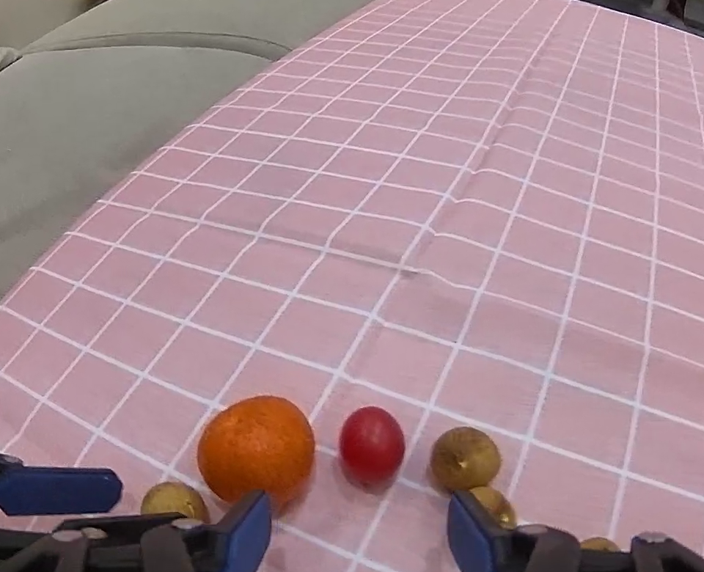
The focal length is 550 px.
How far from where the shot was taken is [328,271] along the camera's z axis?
31.1cm

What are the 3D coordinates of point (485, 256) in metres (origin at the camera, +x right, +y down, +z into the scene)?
(0.076, -0.018, 0.312)

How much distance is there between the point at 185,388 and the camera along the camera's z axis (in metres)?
0.259

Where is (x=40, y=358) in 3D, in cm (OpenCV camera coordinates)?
(-18.2, 3.6, 28.3)

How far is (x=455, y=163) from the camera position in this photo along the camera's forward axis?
38.5cm

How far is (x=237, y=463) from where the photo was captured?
191 mm

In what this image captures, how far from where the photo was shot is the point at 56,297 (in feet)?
1.054

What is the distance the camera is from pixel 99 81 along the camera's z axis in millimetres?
609

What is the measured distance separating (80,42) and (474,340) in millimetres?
836

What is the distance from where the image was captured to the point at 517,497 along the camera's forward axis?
20.7cm

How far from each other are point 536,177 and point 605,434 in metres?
0.203

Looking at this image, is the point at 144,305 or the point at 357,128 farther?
the point at 357,128

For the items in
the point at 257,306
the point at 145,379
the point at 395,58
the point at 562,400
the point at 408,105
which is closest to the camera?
the point at 562,400

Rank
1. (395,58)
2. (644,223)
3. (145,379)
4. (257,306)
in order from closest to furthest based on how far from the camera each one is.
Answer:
1. (145,379)
2. (257,306)
3. (644,223)
4. (395,58)

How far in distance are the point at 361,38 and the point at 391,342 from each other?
46.3cm

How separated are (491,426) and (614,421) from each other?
2.36 inches

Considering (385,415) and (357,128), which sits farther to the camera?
(357,128)

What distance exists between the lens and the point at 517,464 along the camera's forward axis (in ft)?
0.716

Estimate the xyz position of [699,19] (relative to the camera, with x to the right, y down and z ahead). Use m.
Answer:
(1.823, -1.525, 2.277)

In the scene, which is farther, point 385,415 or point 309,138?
point 309,138

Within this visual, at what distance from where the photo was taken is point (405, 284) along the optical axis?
0.299 meters

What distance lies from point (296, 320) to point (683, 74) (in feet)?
1.863

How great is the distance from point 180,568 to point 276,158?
1.197 ft
